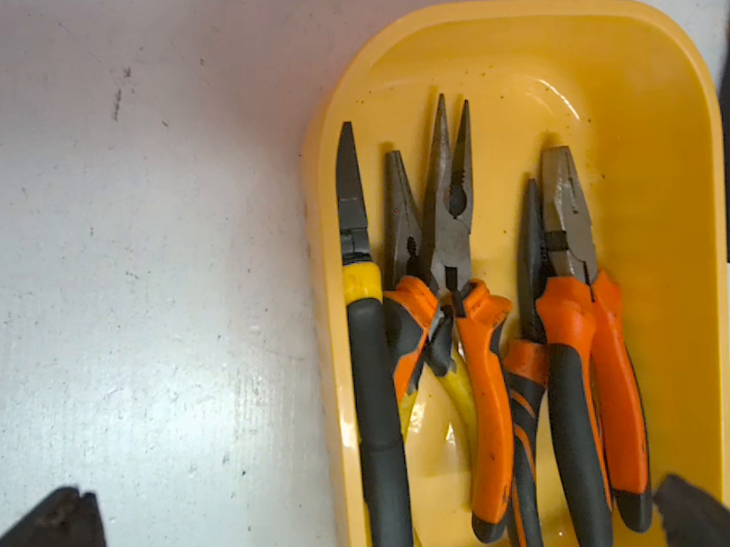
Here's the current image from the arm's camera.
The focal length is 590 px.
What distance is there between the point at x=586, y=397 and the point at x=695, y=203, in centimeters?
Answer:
9 cm
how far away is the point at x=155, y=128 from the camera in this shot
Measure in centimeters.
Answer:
21 cm
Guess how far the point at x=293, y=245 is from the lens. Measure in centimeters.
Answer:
24 cm
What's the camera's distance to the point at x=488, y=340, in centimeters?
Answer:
24 cm
